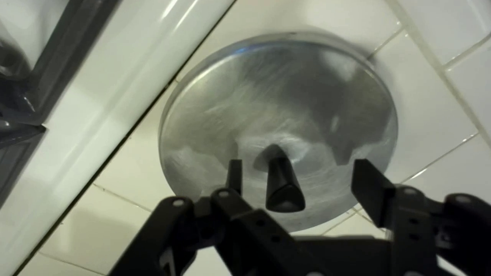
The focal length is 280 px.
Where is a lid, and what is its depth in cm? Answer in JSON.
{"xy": [285, 92], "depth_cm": 15.4}
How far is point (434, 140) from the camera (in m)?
0.210
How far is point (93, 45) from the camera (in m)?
0.166
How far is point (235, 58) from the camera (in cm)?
14.4
